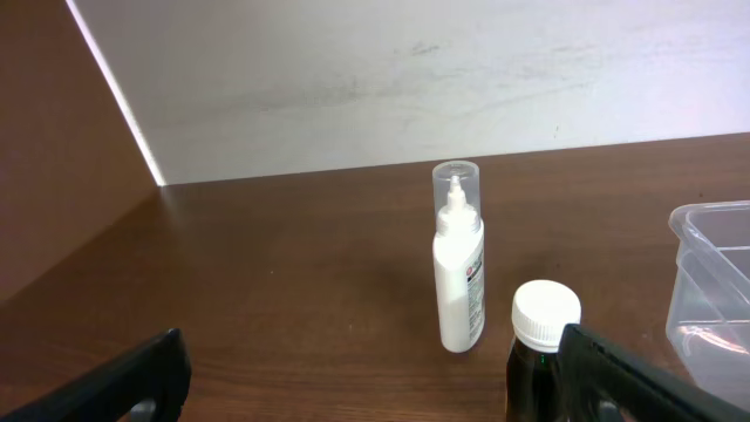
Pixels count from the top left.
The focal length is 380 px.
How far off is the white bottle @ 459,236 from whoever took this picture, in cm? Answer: about 24.5cm
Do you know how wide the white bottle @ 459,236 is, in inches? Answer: about 1.4in
